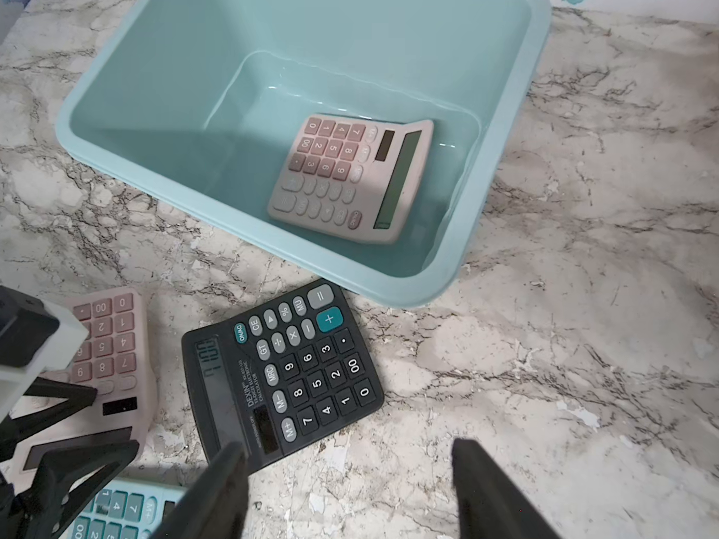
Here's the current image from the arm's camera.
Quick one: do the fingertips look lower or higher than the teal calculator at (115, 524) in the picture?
Higher.
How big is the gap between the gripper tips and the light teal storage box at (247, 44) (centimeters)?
Roughly 37.6 centimeters.
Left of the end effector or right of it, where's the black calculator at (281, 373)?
Left.
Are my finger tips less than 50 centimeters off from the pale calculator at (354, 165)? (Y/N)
Y.
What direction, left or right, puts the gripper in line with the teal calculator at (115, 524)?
Left.
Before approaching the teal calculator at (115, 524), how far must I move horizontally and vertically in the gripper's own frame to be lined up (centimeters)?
Left 18.1 centimeters and down 20.8 centimeters.
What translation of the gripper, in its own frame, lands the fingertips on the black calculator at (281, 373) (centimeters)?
Left 5.1 centimeters, down 11.8 centimeters and forward 16.2 centimeters.
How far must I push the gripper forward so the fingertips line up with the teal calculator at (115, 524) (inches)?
Roughly 3.9 inches.
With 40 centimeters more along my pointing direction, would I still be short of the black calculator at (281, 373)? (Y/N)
N.
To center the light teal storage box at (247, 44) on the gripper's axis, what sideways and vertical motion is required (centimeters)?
Left 9.7 centimeters and up 11.8 centimeters.
